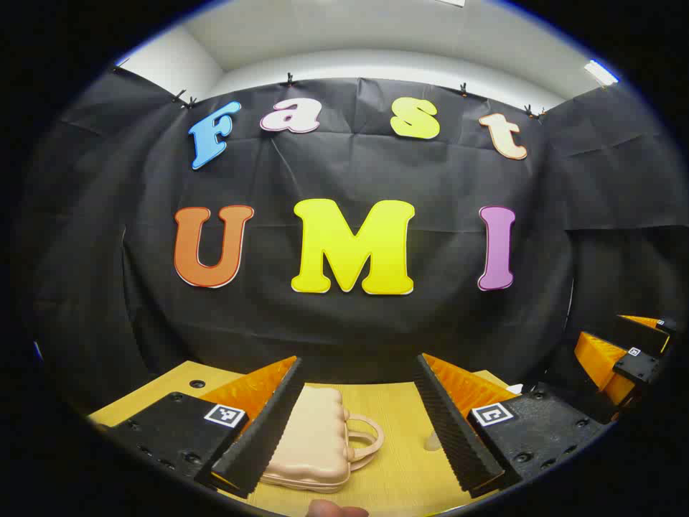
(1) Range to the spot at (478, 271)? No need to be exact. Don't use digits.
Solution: twenty-two inches
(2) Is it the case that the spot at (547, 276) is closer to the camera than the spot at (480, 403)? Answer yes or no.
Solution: no
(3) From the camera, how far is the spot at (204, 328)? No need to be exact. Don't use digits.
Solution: twenty-two inches
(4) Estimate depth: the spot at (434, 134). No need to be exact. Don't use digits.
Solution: twenty-three inches
